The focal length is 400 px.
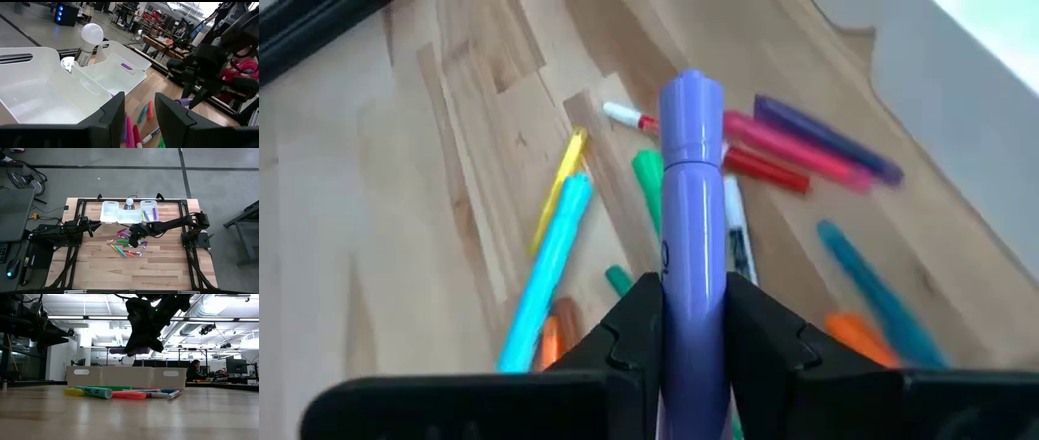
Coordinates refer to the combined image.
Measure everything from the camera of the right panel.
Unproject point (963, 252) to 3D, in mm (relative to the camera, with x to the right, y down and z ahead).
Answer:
(142, 15, 181)

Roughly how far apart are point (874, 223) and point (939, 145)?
4.9 centimetres

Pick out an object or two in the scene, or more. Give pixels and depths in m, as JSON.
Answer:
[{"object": "purple marker", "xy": [690, 219], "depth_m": 0.095}]

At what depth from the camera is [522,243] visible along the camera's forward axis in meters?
0.252

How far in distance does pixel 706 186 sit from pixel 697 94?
0.97 inches

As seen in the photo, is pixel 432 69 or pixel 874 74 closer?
pixel 874 74

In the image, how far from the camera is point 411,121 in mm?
320

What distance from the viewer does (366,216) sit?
0.991 ft

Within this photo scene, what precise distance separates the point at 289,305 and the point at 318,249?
0.147ft

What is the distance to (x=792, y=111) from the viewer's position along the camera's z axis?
218 mm

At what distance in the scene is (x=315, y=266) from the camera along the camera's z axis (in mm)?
302

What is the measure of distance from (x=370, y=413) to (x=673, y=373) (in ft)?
0.210

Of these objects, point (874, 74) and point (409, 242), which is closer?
point (874, 74)

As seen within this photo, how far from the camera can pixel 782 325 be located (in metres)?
0.072

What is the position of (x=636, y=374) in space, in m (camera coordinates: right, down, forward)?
(-0.003, 0.022, 0.057)

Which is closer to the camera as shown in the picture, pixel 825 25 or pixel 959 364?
pixel 959 364

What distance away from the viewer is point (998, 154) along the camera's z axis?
0.184 metres

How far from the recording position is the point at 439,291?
0.854 feet
